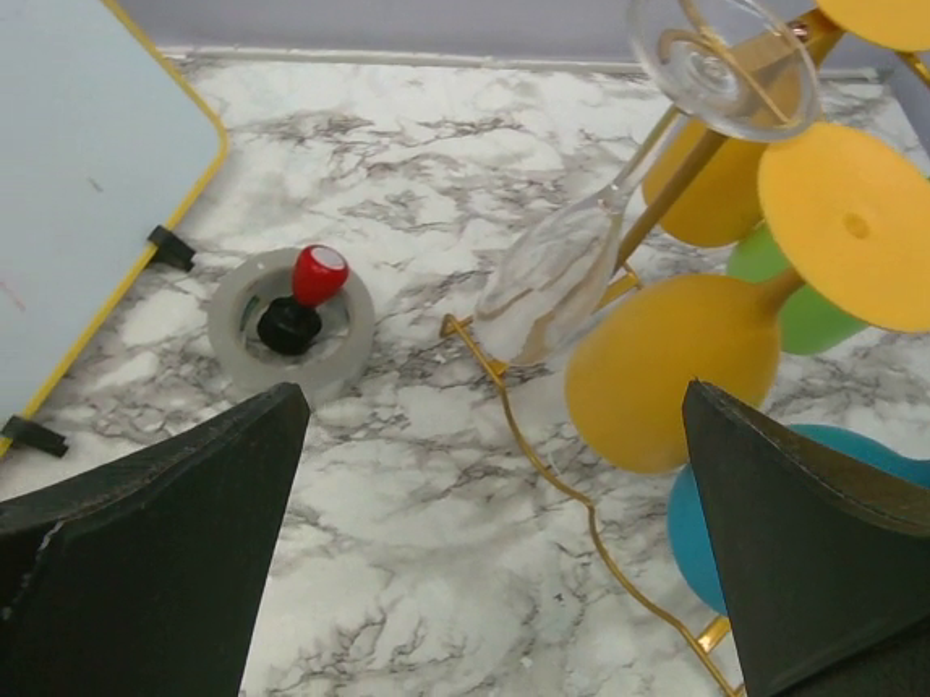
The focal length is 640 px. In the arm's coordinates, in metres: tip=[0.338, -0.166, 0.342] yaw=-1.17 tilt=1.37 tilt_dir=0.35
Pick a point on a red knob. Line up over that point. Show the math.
Red knob: at (321, 271)
Going straight down, the gripper lands at: (386, 560)
Gap right in the picture ~ -0.066 m
Gap up in the picture ~ 0.168 m
Picture right, in the arm's axes = (cos(yaw), sin(yaw)) = (cos(-1.17), sin(-1.17)) = (0.390, -0.921)
Picture up, in the arm's axes = (-sin(yaw), cos(yaw)) = (0.921, 0.390)
Move = gap right * picture right + gap up * picture up = -0.066 * (0.390, -0.921) + 0.168 * (0.921, 0.390) = (0.129, 0.126) m
Target = tip + move = (0.338, -0.166) + (0.129, 0.126) = (0.467, -0.040) m
Distance to move = sqrt(0.129**2 + 0.126**2) = 0.180 m
Lined up already (within 0.02 m)? 0.180 >= 0.02, so no
